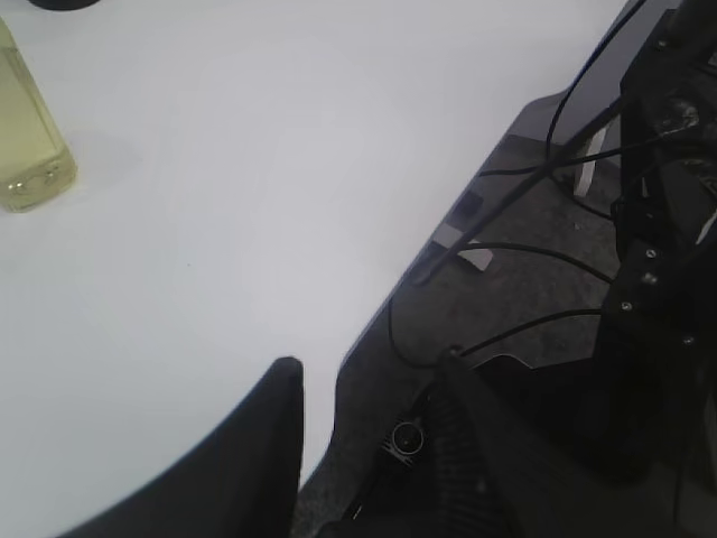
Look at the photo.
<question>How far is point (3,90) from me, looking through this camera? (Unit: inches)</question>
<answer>About 13.0 inches</answer>
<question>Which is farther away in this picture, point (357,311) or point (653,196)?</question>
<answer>Point (653,196)</answer>
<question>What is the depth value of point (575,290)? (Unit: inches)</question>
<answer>About 49.3 inches</answer>
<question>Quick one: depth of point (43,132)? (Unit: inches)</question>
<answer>About 14.6 inches</answer>
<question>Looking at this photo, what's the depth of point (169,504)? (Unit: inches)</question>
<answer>About 2.7 inches</answer>
